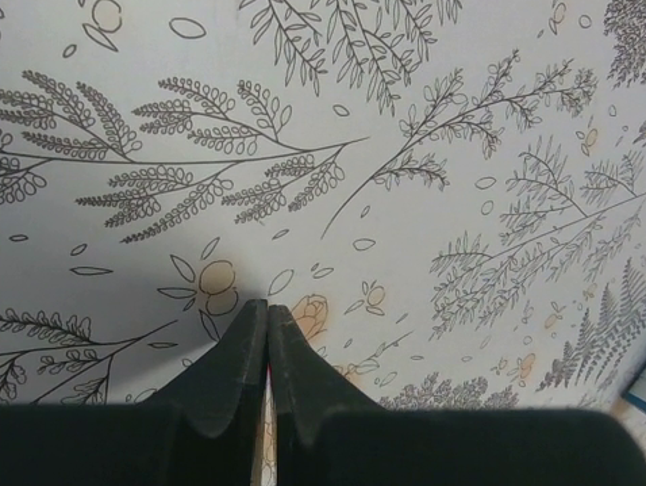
front-most of pixel (627, 343), pixel (162, 110): pixel (162, 110)
pixel (331, 19) observed depth (m): 0.127
distance camera to pixel (460, 341) (m): 0.230
pixel (460, 341) to pixel (500, 168) dist (m): 0.076
depth order pixel (500, 168) vs pixel (120, 77) - farther: pixel (500, 168)
